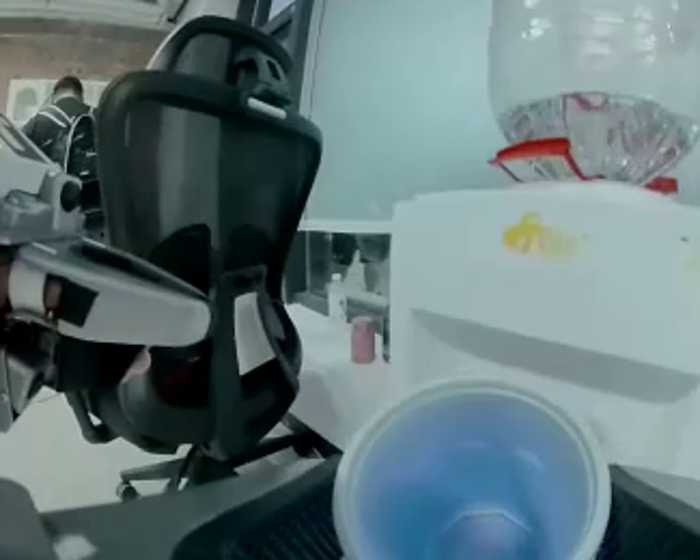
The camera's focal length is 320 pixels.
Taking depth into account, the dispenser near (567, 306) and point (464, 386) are 13.2 centimeters apart.
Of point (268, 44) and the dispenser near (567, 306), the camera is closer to the dispenser near (567, 306).
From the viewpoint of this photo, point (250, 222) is 71.0 centimeters away.
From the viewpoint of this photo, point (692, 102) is 15.2 centimeters away.
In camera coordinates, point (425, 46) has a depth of 96.0 centimeters.
